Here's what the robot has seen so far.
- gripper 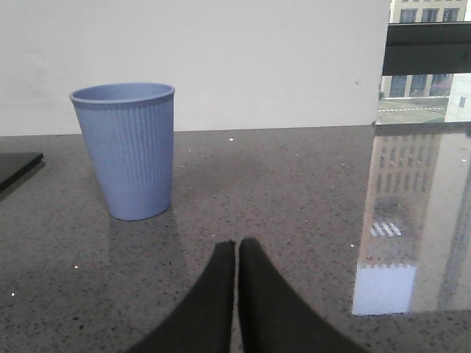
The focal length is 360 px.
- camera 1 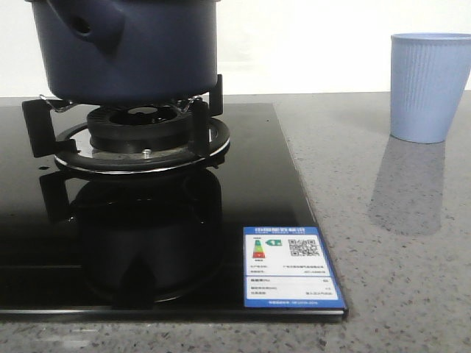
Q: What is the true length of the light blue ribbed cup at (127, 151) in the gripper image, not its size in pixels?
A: 12.5 centimeters.
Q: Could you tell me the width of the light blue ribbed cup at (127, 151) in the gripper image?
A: 6.8 centimeters.
